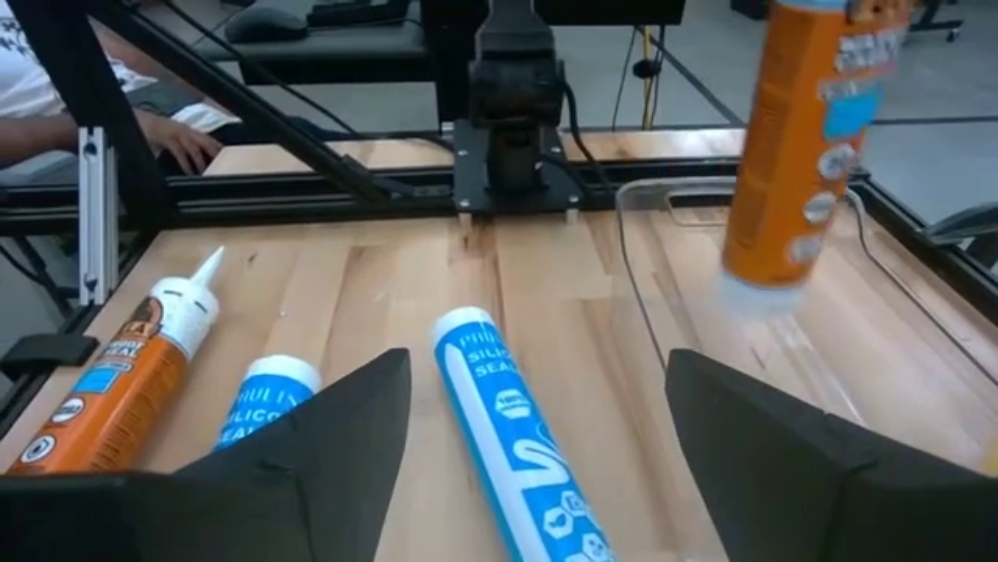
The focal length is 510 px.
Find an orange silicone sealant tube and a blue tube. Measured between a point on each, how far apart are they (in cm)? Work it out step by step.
Orange silicone sealant tube: pixel (88, 439), depth ≈ 27.7 cm
Blue tube: pixel (541, 512), depth ≈ 24.3 cm
Gap across the image ≈ 24.9 cm
Depth gap = 27.7 - 24.3 = 3.4 cm
Straight-line distance = √(gap across the image² + depth gap²) = √(24.9² + 3.4²) = 25.1 cm
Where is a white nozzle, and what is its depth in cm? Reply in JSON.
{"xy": [203, 275], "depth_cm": 40.6}
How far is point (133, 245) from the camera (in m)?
0.47
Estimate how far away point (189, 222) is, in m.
0.50
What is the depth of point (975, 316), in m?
0.40
